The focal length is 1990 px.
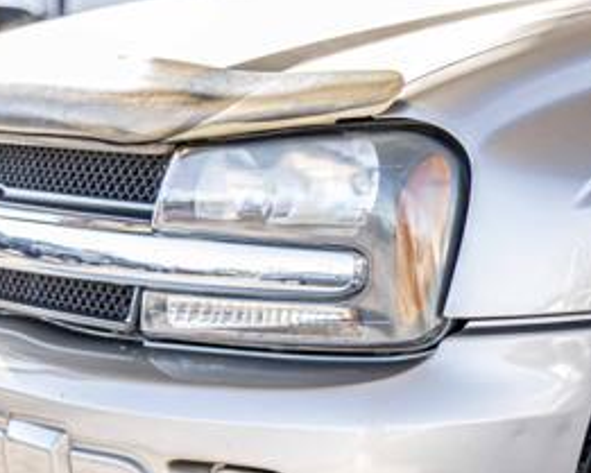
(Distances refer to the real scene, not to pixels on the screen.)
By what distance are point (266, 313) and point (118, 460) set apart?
11.7 inches

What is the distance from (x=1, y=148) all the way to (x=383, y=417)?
969mm

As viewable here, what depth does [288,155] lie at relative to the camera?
2.86 meters

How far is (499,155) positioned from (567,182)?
11 cm

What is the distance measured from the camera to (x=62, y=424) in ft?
9.62

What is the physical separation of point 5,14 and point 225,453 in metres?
9.38

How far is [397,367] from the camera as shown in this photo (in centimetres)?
273

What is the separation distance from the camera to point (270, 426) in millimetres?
2726

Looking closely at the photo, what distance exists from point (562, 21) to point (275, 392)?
0.73 metres

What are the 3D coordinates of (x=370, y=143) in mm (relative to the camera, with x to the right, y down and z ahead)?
(105, -130, 2805)

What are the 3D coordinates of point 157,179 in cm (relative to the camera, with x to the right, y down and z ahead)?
(-21, -8, 299)

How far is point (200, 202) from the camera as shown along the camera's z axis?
9.56ft

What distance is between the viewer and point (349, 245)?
2787 millimetres

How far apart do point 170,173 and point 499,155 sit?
499 millimetres

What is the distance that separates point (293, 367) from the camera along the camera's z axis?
2.81 metres

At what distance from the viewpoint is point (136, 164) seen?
9.98ft

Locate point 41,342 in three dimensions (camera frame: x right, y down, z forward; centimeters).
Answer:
(-39, 16, 310)

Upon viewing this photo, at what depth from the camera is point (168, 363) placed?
2.90 metres
